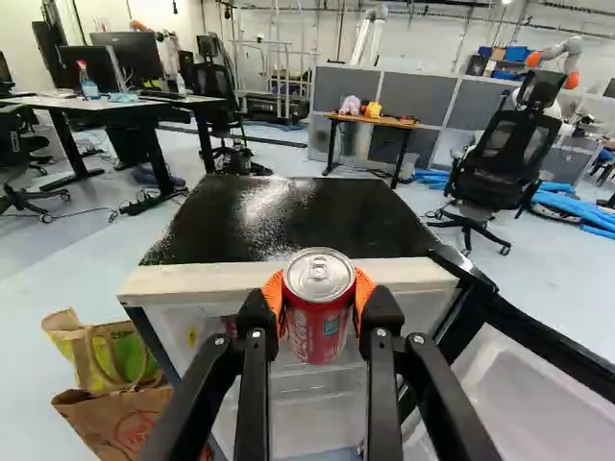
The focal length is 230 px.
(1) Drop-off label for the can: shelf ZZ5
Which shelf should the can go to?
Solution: Shelf ZZ5
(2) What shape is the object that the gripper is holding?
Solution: It is a cylinder with a round top.
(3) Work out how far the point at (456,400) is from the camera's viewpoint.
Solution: 0.09 metres.
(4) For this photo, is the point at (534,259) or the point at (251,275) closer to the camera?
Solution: The point at (251,275).
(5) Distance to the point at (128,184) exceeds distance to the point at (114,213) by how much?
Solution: 0.48 metres.
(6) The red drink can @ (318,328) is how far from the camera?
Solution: 0.18 metres.
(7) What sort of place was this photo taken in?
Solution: A robotics lab or workshop
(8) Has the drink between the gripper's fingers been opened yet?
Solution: No, its top still looks sealed, with the tab lying flat.
